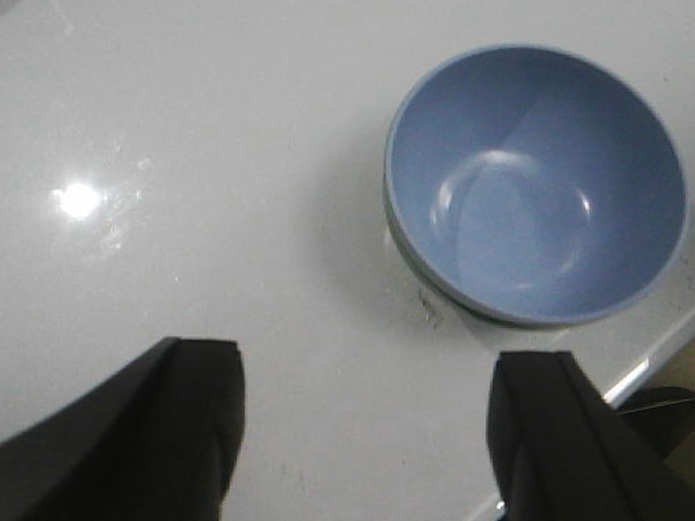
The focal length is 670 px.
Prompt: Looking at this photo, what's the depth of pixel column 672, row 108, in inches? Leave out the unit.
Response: 14.3

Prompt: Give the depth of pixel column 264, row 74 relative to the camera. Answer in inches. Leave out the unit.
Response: 15.1

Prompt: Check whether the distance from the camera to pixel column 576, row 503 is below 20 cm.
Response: Yes

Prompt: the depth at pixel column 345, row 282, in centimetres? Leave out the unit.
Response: 35.2

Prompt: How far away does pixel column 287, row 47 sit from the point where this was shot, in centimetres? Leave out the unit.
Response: 38.6

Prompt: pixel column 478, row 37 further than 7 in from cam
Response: Yes

